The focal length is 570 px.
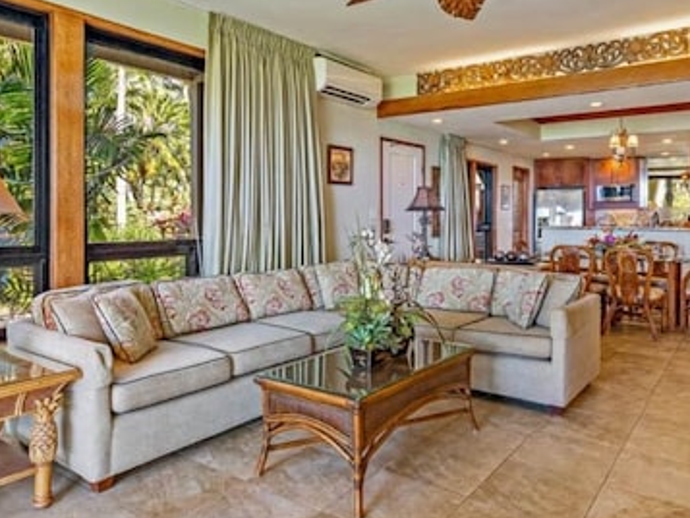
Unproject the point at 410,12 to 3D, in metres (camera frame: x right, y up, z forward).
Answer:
(0.50, 1.85, 4.37)

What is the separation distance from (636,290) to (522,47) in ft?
8.54

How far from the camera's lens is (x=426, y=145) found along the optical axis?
24.0 ft

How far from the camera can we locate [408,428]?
3.27m

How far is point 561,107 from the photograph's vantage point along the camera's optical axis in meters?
5.73

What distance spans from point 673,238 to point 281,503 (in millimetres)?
6896

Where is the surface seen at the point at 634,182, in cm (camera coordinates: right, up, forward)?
(517, 134, 1001)

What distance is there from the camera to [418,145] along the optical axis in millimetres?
7154

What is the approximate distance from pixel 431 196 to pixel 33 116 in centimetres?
418

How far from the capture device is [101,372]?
2576mm

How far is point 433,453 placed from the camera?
291cm

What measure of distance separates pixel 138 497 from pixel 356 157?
4330 millimetres

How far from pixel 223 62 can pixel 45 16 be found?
1273mm

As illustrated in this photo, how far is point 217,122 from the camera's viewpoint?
4.40m

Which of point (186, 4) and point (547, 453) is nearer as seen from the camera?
point (547, 453)

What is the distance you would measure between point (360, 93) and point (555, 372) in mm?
3474

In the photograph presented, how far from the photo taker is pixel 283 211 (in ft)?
16.1

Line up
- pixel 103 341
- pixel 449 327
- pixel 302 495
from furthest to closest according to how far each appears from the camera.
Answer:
pixel 449 327, pixel 103 341, pixel 302 495

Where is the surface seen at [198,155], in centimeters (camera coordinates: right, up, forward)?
(-113, 79, 452)

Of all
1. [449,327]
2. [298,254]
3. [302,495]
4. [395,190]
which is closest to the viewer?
[302,495]

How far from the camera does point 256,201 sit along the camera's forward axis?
4663mm

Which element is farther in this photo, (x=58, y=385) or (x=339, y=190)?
(x=339, y=190)

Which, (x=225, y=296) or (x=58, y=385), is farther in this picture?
(x=225, y=296)
